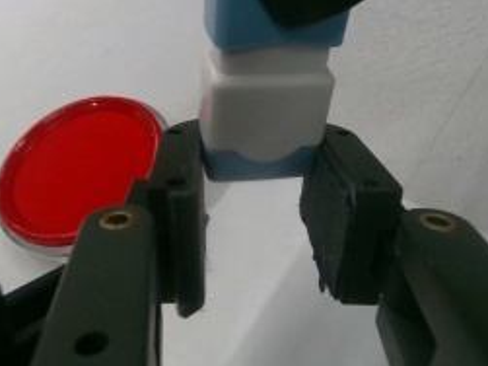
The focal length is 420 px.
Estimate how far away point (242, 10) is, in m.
0.07
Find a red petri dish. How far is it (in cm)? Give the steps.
Pixel: (78, 160)
Opposite edges: (8, 234), (138, 103)
Size in pixels = √((138 − 8)² + (234 − 103)²) = 185 px
Real size ≈ 7.7 cm
Distance = focal length × real size / size in pixels = 420 × 7.7 / 185 = 17.5 cm
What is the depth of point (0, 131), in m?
0.23
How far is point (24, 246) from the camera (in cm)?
16.6
